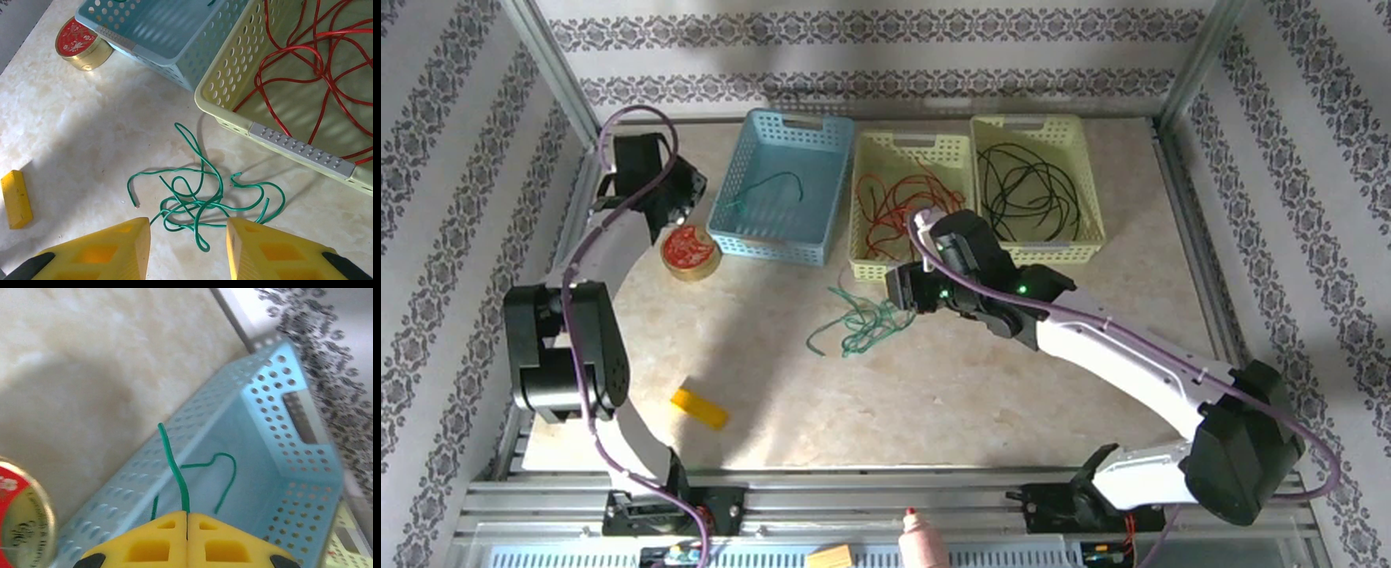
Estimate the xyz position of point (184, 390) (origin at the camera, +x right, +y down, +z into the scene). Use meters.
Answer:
(-0.002, -0.040, 0.283)

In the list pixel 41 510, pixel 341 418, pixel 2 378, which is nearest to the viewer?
pixel 41 510

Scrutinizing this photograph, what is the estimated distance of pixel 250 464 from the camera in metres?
0.343

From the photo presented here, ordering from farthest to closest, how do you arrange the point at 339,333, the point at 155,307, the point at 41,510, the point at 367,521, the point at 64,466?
the point at 367,521 → the point at 339,333 → the point at 155,307 → the point at 64,466 → the point at 41,510

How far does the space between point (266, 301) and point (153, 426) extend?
0.215m

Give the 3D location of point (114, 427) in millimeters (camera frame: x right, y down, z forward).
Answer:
(-62, -1, 229)

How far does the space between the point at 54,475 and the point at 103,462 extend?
39mm

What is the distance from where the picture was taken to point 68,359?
20.8 centimetres

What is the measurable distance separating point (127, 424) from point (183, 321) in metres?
0.134

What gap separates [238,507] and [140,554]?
270mm

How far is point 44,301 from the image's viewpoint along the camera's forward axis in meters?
0.199

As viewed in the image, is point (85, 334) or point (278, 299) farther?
point (278, 299)

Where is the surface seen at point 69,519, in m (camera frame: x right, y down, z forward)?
(-0.089, 0.069, 0.200)

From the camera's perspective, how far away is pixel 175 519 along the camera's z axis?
3.30 inches

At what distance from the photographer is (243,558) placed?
0.069 meters

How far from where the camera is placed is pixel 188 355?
11.46 inches

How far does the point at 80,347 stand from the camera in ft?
0.704

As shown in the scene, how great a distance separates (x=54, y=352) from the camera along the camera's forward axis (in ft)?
0.662

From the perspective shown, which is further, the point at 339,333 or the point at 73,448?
the point at 339,333

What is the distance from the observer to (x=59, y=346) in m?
0.204

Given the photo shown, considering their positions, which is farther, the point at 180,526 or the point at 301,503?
the point at 301,503

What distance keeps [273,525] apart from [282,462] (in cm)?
8.7

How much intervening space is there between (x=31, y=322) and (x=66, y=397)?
2.33 inches
